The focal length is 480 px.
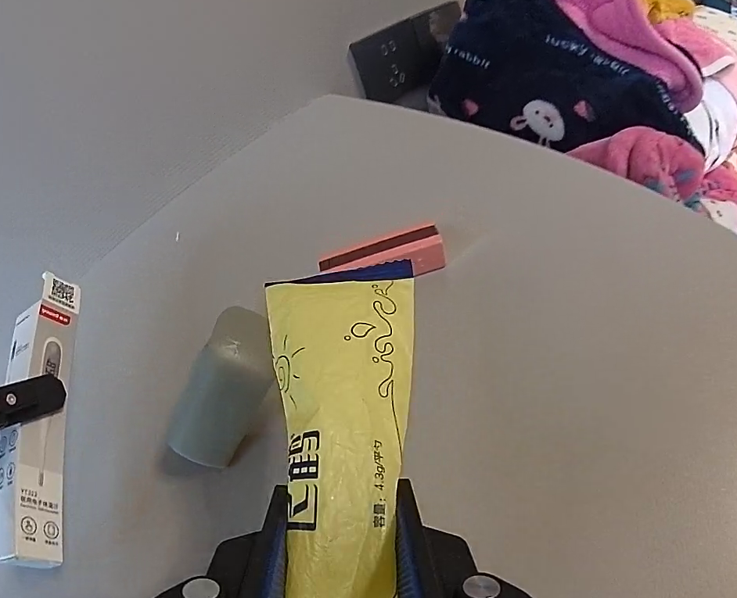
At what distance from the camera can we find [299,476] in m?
0.106

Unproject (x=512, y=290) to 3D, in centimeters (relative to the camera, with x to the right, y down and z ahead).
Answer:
(7.2, -0.6, 23.4)

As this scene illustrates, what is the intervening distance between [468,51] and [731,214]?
35.8 cm

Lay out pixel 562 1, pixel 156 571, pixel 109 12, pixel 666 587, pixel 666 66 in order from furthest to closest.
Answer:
pixel 562 1
pixel 666 66
pixel 109 12
pixel 156 571
pixel 666 587

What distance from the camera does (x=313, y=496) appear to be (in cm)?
10.3

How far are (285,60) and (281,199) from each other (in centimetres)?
17.0

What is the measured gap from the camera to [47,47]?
26.7 cm

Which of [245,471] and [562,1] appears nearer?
[245,471]

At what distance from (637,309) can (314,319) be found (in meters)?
0.163

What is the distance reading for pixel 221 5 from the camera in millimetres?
345

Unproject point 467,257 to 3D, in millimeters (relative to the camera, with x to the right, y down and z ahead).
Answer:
(53, -23, 257)

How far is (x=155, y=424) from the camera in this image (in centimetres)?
23.6

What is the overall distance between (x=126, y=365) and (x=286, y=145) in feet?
0.758

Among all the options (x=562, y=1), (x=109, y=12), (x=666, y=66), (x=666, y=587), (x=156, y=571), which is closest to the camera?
(x=666, y=587)

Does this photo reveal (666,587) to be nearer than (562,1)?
Yes

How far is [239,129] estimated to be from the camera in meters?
0.415

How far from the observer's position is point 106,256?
37.3cm

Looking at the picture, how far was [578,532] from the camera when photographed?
151mm

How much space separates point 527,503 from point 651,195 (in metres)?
0.206

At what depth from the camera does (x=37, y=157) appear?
0.301 m

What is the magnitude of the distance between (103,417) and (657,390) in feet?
0.970

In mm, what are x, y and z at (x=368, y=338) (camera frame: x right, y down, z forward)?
(0, 11, 131)
